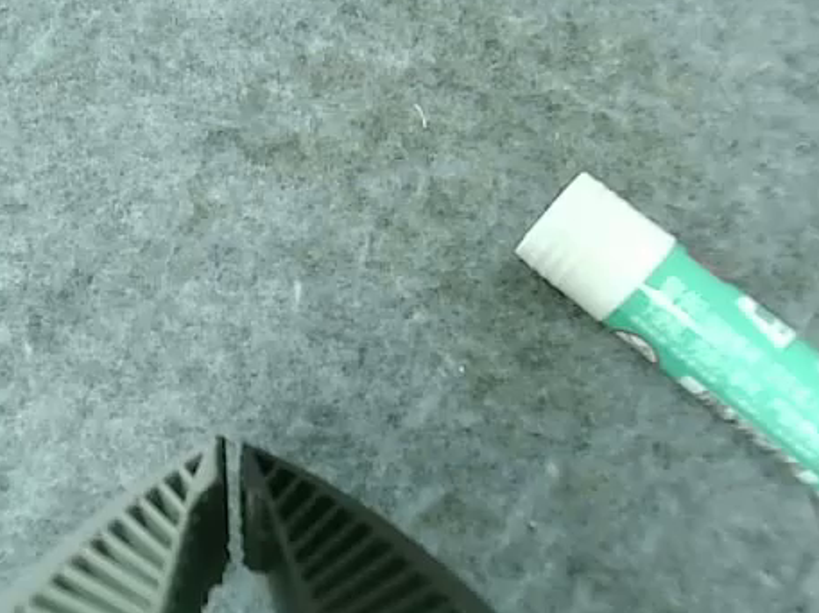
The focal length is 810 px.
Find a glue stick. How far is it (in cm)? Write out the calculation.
Location: (726, 350)
Opposite edges: (688, 392), (758, 303)
Apparent span = sqrt((758 - 688)^2 + (392 - 303)^2) = 113 px
Physical span ≈ 1.9 cm
Depth = focal length * physical span / apparent span = 810 * 1.9 / 113 = 13.6 cm
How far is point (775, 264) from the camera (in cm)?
16.3
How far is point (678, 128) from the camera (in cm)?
17.1
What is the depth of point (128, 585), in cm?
9.6
